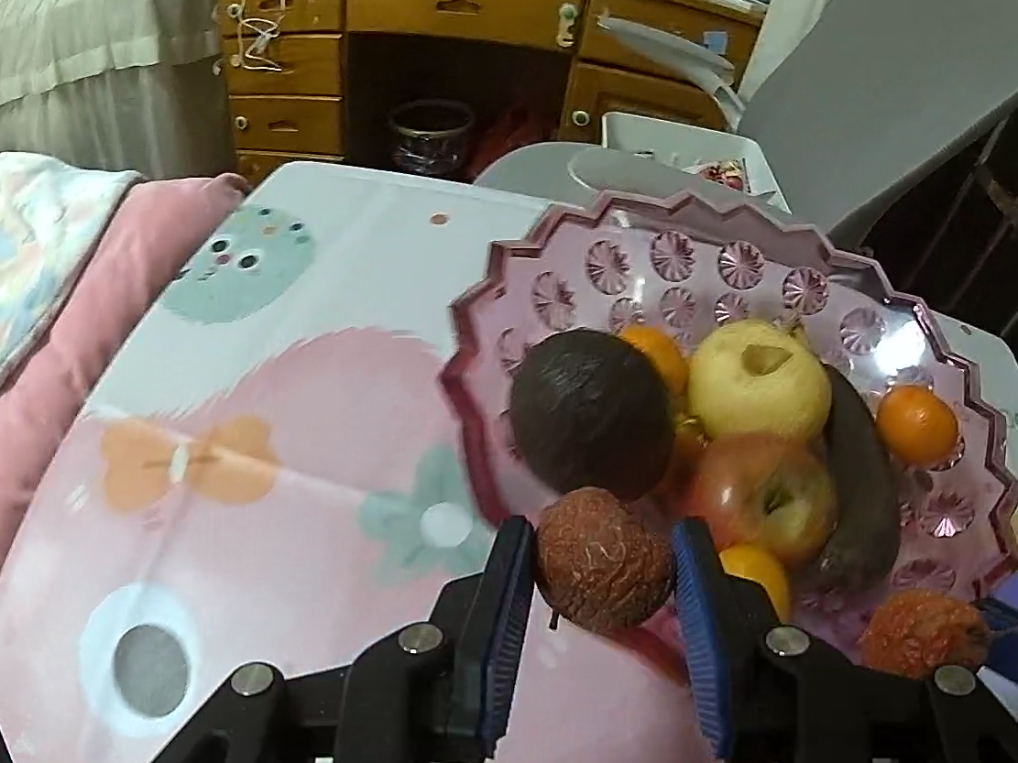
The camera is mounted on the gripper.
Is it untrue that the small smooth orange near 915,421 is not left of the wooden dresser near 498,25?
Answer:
no
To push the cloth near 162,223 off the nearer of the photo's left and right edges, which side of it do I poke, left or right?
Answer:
right
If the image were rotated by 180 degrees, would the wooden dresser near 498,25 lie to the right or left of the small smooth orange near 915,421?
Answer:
right
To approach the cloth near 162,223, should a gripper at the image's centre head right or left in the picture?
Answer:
left
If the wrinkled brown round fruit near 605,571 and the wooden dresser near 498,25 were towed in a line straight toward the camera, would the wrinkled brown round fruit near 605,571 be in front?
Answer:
yes
